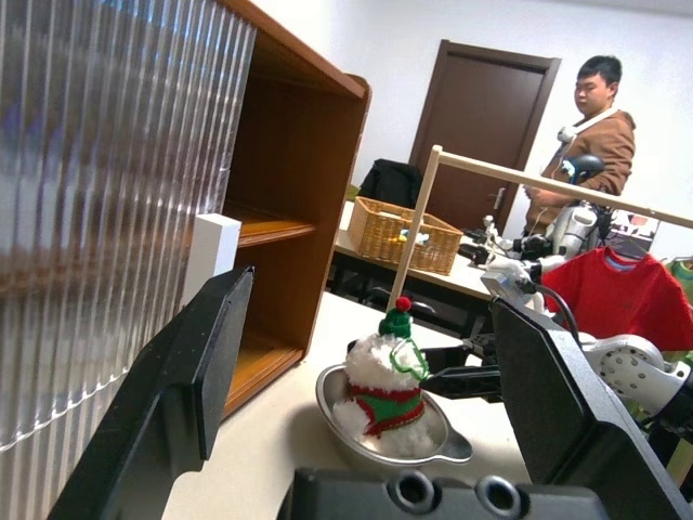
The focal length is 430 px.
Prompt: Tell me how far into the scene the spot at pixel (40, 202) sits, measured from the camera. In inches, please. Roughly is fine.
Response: 7 in

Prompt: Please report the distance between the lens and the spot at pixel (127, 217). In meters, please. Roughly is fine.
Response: 0.21 m

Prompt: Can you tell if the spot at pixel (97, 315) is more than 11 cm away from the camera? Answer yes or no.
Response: yes

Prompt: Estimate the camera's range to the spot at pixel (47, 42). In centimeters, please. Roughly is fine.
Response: 15 cm

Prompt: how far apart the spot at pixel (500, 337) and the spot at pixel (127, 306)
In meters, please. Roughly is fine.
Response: 0.19 m

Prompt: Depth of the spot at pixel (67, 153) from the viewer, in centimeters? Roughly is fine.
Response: 17 cm

